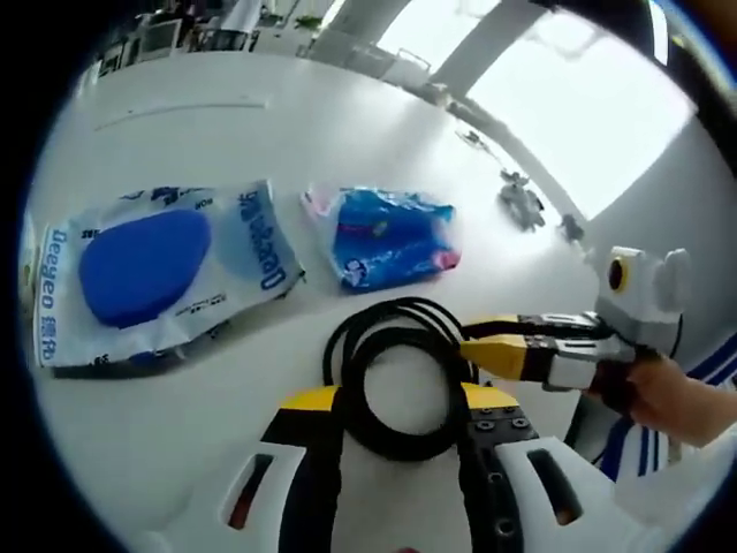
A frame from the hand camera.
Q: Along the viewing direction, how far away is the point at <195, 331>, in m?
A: Roughly 0.089 m.
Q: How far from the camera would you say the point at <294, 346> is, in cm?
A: Roughly 13.0 cm.
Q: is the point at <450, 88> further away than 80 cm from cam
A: Yes.
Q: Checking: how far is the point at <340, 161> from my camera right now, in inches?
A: Roughly 10.0 in.
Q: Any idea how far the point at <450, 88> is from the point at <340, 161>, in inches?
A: Roughly 106.5 in.
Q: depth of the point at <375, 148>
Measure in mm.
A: Roughly 319 mm.
